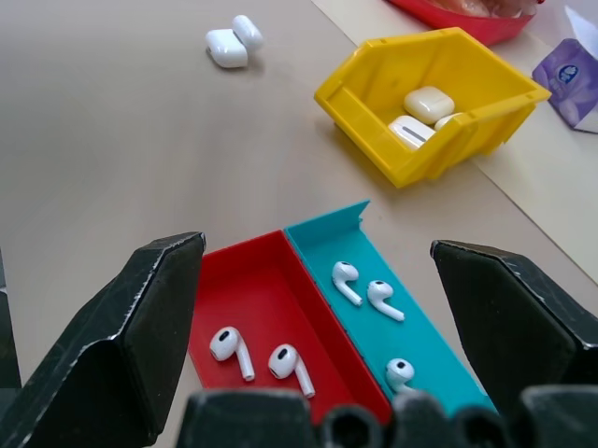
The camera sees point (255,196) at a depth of 283 mm.
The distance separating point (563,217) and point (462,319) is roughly 338 mm.
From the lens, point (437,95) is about 389 mm away.
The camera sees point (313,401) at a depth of 198 mm.
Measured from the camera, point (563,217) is 346 mm away.
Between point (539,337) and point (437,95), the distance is 379 mm.
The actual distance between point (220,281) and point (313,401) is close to 89 mm.
